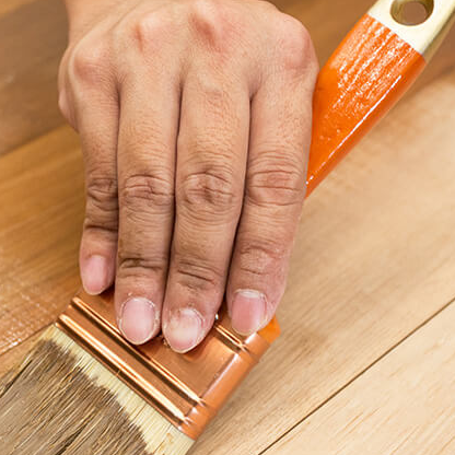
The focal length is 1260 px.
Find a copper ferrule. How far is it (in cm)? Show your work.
Location: (166, 366)
Endpoints: (57, 323), (238, 382)
Size in pixels = sqrt((238 - 57)**2 + (382 - 323)**2) = 190 px
Actual size ~ 5.7 cm
Depth = focal length * actual size / size in pixels = 1260 * 5.7 / 190 = 37.8 cm
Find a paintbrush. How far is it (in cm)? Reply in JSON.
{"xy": [152, 391], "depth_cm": 37.3}
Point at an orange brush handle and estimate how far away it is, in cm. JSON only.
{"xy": [383, 62], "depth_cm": 37.7}
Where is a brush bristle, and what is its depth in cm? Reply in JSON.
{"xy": [60, 448], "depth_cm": 37.3}
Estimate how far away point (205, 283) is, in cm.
37.4
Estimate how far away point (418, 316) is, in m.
0.41
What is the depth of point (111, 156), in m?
0.39
